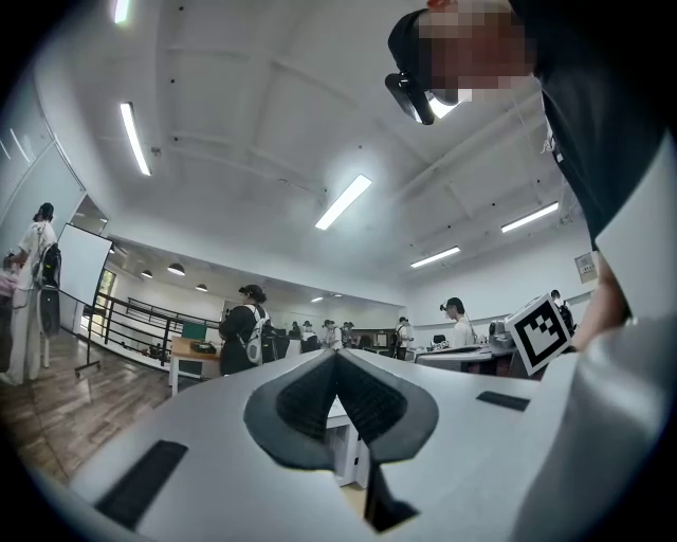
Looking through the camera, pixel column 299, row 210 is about 3.37 metres away.
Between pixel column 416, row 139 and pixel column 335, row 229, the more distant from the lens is pixel column 335, row 229.
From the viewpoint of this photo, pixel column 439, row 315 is 4.34 metres away.
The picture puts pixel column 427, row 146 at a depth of 1.85 metres.
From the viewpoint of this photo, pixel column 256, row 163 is 2.38 metres away.
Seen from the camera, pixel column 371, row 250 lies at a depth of 4.52 metres.
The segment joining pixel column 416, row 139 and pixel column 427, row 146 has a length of 0.22 metres.
